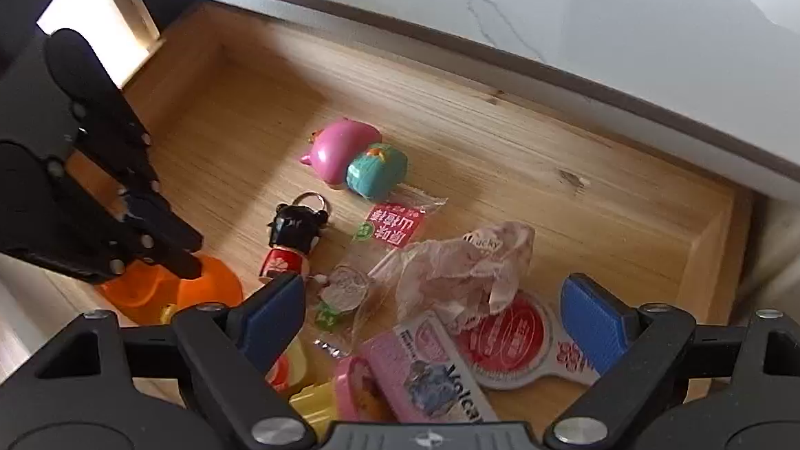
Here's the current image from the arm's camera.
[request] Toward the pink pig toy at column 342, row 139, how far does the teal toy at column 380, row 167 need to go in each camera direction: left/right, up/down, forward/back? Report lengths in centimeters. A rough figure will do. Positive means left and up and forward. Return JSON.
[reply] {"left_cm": 3, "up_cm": 2, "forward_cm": 1}
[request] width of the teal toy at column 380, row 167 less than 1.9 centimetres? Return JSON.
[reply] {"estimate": false}
